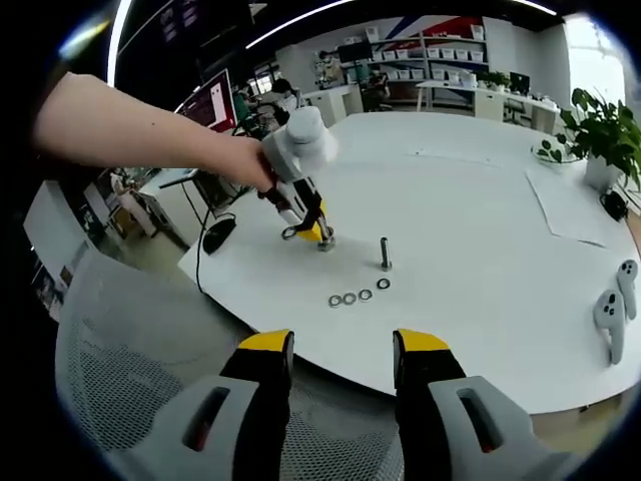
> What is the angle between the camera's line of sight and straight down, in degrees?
About 48°
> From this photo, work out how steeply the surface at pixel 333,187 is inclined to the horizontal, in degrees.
About 0°
